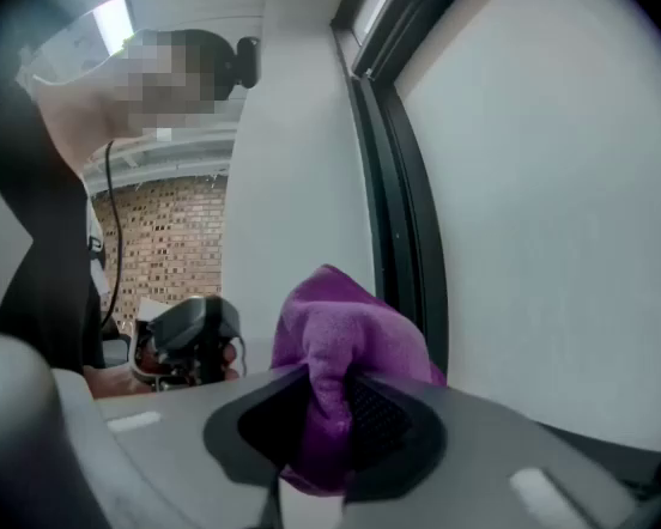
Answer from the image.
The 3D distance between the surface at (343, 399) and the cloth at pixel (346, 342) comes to 34 mm.
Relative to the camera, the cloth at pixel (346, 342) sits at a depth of 94 mm.
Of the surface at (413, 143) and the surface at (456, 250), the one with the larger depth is the surface at (413, 143).
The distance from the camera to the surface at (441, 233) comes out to 285 mm.
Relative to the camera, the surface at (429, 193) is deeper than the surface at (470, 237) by 57 mm.
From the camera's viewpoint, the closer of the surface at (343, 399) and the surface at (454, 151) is the surface at (343, 399).
